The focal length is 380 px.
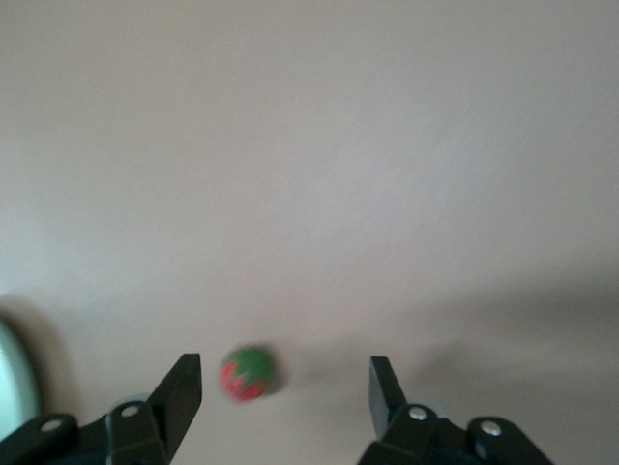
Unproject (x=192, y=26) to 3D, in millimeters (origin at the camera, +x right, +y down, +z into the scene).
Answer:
(-84, -146, 262)

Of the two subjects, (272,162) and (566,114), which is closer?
(566,114)

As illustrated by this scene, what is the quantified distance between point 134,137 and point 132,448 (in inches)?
9.80

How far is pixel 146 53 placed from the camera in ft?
0.919

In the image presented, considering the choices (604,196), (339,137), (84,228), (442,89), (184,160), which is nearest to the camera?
(604,196)

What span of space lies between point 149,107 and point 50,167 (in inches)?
4.85

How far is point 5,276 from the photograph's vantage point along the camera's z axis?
1.166 feet

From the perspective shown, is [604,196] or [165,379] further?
[604,196]

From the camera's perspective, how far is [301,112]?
23.0 cm

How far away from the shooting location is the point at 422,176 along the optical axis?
0.202 meters

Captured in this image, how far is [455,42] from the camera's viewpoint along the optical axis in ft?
0.638

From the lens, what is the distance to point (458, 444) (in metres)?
0.103

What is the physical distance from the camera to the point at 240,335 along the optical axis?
0.817 feet

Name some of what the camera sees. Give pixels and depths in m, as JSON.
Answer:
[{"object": "berry", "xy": [248, 374], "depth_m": 0.225}]

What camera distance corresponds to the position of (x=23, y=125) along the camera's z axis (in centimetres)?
34.2

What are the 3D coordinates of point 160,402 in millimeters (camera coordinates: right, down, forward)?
(-48, 53, 118)

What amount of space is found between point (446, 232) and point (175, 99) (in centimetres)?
20.8
